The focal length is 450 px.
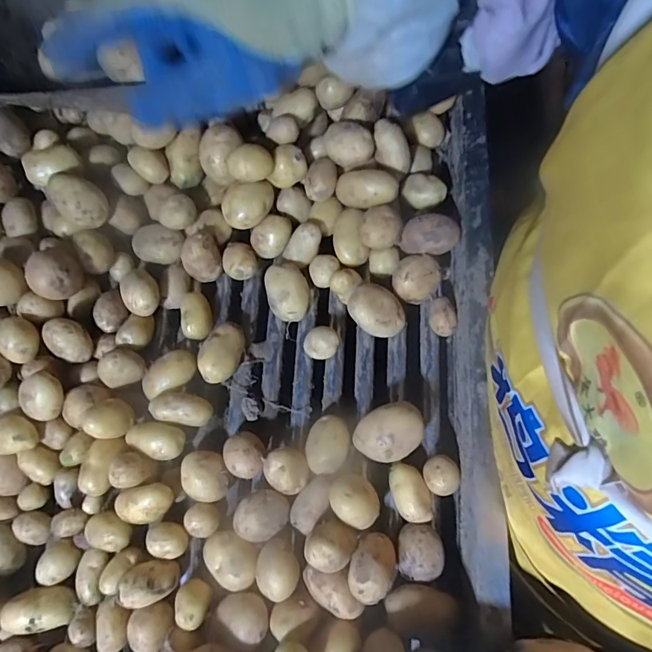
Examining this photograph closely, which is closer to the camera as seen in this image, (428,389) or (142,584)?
(142,584)

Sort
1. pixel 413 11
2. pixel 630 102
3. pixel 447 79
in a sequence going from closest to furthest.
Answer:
1. pixel 630 102
2. pixel 413 11
3. pixel 447 79

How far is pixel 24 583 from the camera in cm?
38.5

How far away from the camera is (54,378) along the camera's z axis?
400mm

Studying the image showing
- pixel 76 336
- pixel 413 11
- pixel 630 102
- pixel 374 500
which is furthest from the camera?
pixel 76 336

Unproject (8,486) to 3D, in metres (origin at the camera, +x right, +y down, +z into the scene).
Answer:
(-0.289, 0.146, 0.401)

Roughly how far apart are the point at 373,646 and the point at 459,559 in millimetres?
95

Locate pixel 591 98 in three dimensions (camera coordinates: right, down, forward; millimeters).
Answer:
(98, -84, 171)

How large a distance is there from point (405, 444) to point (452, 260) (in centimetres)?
19.3

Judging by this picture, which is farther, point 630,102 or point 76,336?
point 76,336

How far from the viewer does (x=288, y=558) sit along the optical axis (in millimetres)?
354

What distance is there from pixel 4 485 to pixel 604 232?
1.607ft

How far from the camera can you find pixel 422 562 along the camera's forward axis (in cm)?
35.4

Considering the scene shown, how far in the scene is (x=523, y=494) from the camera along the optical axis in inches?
11.90

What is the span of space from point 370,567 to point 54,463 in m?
0.297

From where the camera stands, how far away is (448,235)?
1.384 feet

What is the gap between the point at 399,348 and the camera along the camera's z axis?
0.444 meters

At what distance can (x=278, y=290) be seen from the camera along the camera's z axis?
432 mm

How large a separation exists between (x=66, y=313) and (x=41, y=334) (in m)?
0.038

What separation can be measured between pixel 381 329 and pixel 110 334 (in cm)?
26.7

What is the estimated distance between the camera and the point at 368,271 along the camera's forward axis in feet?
1.504

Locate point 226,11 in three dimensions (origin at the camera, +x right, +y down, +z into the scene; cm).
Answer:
(-5.1, -16.2, 23.7)

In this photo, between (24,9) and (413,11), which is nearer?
(413,11)
